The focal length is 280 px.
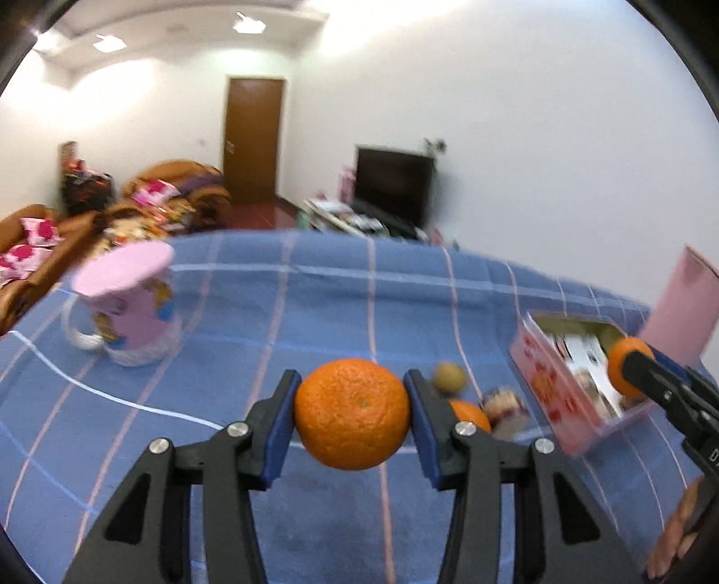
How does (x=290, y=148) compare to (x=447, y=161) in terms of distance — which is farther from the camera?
(x=290, y=148)

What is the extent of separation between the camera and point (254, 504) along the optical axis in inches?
4.62

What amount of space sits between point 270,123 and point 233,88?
2.791 feet

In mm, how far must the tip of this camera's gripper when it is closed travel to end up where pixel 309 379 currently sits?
32

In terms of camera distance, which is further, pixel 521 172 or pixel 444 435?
pixel 521 172

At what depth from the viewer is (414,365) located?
9.25 inches

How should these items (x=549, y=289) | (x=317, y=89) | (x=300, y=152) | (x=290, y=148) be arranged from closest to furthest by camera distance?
1. (x=549, y=289)
2. (x=317, y=89)
3. (x=300, y=152)
4. (x=290, y=148)

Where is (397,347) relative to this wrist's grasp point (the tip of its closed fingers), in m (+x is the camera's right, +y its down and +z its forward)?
(0.043, 0.002, 0.121)

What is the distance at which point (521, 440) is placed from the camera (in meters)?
0.17

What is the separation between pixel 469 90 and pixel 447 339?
1602 mm

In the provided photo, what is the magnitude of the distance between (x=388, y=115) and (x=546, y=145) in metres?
1.27

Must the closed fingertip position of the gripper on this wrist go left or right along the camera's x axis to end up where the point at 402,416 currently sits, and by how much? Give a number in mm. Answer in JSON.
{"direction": "right", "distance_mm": 19}

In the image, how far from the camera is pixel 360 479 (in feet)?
0.47

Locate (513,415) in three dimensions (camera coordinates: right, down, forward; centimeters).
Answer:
(11.1, 7.4, 15.5)

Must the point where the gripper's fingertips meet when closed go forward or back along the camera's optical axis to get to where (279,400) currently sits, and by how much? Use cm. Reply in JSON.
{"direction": "back", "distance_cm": 3.5}

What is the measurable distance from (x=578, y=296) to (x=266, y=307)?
42.0cm

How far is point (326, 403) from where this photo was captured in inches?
3.63

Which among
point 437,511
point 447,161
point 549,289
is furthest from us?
point 447,161

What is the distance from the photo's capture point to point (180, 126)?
2.66 metres

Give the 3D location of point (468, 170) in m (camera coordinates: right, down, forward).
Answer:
(0.644, -0.756, 1.285)

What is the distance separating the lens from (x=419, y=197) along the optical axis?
4.809 ft

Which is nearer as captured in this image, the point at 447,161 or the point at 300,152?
the point at 447,161

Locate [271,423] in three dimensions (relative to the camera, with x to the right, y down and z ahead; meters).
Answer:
(-0.026, 0.038, 0.082)

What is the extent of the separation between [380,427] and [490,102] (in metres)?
1.62

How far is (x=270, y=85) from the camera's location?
117.60 inches

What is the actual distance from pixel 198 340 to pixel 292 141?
13.266ft

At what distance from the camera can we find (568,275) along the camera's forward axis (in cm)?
93.0
